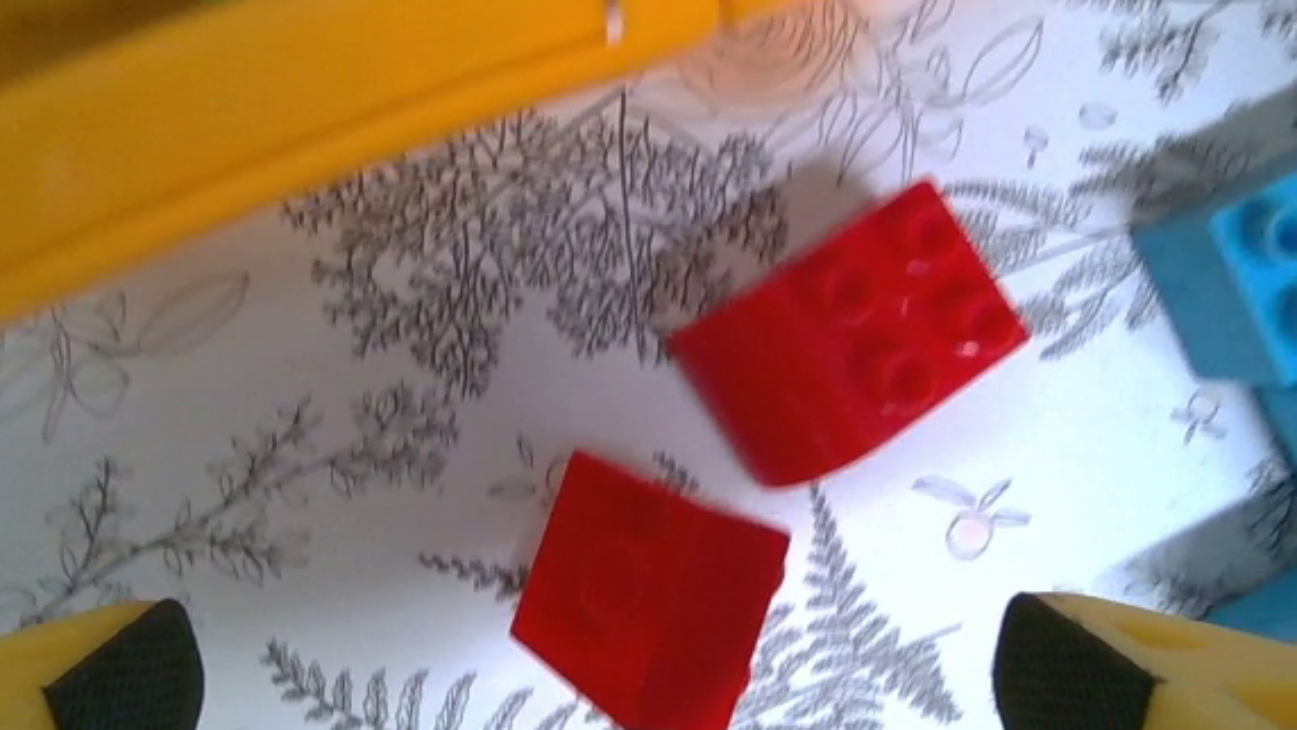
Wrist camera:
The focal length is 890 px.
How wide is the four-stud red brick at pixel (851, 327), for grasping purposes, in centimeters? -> 3.2 centimeters
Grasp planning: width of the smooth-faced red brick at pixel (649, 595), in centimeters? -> 3.6 centimeters
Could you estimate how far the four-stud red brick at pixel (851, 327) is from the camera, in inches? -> 5.4 inches
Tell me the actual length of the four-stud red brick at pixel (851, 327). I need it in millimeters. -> 49 millimeters
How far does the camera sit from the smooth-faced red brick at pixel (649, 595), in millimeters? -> 122 millimeters
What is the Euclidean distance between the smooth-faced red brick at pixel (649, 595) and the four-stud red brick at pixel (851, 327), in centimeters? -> 5.2 centimeters
